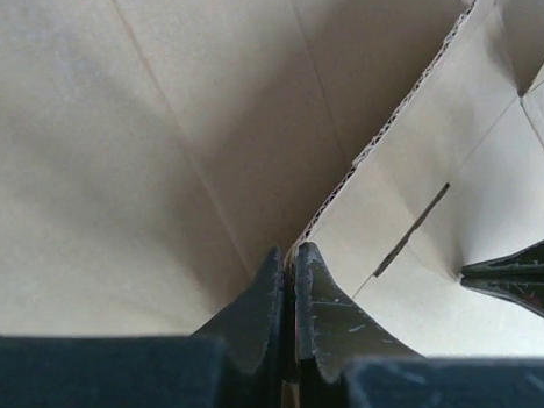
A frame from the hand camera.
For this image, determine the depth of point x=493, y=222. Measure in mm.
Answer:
268 mm
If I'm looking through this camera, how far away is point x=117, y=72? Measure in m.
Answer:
0.157 m
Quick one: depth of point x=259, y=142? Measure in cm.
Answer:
18.9 cm
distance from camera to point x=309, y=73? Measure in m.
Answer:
0.191 m
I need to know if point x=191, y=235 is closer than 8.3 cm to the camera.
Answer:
no
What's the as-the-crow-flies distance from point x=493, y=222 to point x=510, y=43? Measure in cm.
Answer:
9.4 cm
